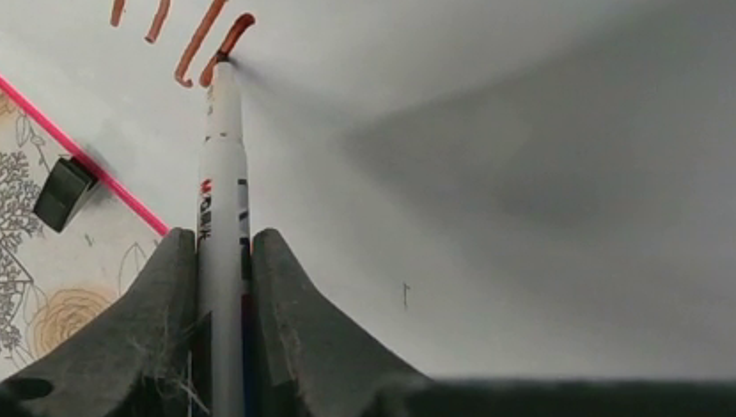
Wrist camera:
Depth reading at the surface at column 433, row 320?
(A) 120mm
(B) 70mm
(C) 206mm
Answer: C
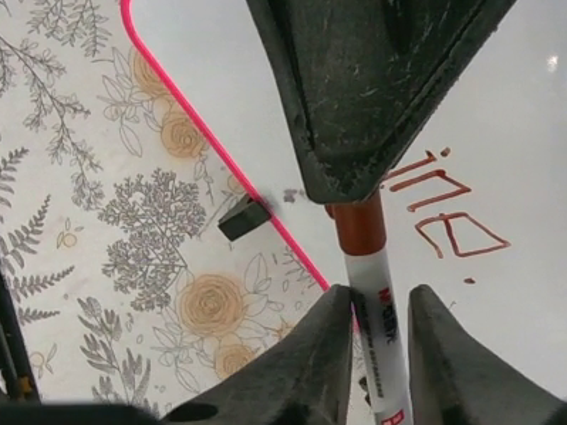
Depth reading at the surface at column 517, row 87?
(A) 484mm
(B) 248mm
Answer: B
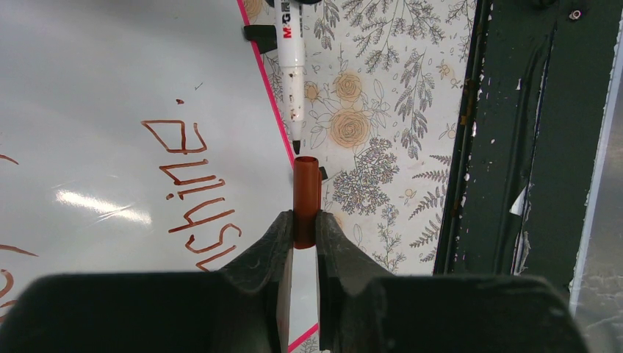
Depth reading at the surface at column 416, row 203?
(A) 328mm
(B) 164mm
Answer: A
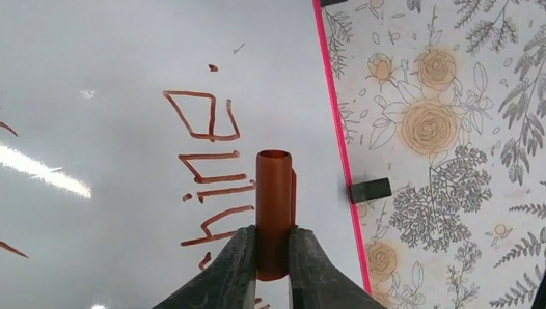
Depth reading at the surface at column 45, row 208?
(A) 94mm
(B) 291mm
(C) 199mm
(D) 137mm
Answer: C
